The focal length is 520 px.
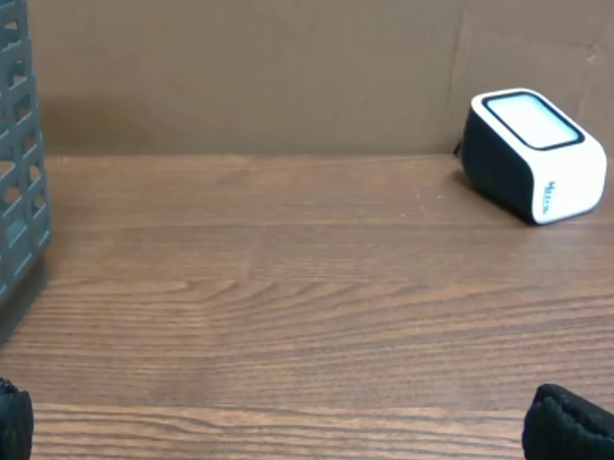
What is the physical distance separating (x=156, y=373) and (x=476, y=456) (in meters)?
0.19

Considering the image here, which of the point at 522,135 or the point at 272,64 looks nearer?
the point at 522,135

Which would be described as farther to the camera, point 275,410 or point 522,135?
point 522,135

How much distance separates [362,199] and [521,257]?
15.7cm

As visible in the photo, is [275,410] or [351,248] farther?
[351,248]

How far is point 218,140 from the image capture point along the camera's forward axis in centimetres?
62.4

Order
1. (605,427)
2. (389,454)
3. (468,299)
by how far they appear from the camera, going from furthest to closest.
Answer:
(468,299), (389,454), (605,427)

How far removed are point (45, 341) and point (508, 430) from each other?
0.30 m

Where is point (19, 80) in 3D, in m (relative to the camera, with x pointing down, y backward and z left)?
(-0.095, -0.310, 0.181)

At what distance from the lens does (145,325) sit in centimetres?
35.8

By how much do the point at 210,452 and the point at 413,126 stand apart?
1.484ft

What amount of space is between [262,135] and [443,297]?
32.1 cm

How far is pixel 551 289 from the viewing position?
402 mm

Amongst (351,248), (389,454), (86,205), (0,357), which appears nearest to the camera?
(389,454)

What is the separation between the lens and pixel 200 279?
405mm

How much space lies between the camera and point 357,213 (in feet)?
1.64

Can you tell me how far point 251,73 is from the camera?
0.58 meters

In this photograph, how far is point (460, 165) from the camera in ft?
1.95

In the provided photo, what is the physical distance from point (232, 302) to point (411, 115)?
34.1 cm

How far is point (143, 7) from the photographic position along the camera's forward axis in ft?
1.79

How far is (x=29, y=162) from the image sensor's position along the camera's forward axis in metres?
0.33

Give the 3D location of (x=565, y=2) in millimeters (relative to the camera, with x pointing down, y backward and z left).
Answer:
(-234, -544, -264)

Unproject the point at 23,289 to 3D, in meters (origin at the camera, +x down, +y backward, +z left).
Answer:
(0.043, -0.356, 0.205)
